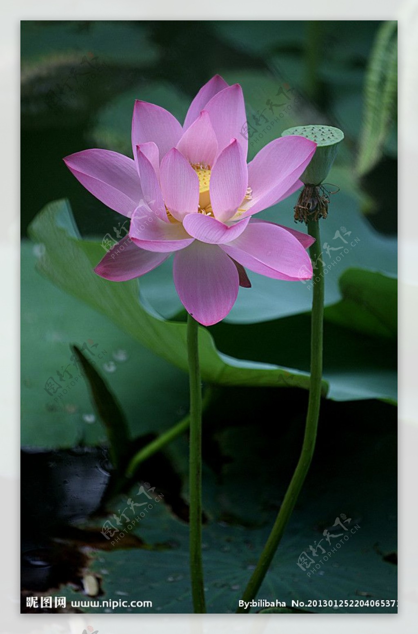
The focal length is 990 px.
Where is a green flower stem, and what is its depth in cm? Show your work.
Location: (310, 426)
Opposite edges: (246, 610), (316, 223)
Span in pixels = sqrt((316 - 246)^2 + (610 - 223)^2) = 393 px
Real span: about 35.2 cm
Distance = focal length * real span / span in pixels = 990 * 35.2 / 393 = 88.7 cm
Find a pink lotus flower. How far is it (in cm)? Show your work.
Location: (199, 200)
Opposite edges: (132, 135), (310, 278)
Span in pixels = sqrt((310 - 132)^2 + (278 - 135)^2) = 228 px
Real span: about 18.7 cm
Distance = focal length * real span / span in pixels = 990 * 18.7 / 228 = 81.2 cm
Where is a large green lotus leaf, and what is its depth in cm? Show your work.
Location: (246, 546)
Opposite edges: (58, 592), (396, 524)
Span in pixels = sqrt((396 - 58)^2 + (592 - 524)^2) = 345 px
Real span: about 31.3 cm
Distance = focal length * real span / span in pixels = 990 * 31.3 / 345 = 89.8 cm
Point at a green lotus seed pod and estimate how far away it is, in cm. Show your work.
Location: (322, 150)
Opposite edges: (318, 125), (318, 184)
Span in pixels = 184 - 125 = 59 px
Real span: about 4.9 cm
Distance = focal length * real span / span in pixels = 990 * 4.9 / 59 = 82.2 cm
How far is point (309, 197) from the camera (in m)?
0.831
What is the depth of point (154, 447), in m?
0.905
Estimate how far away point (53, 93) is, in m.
0.907
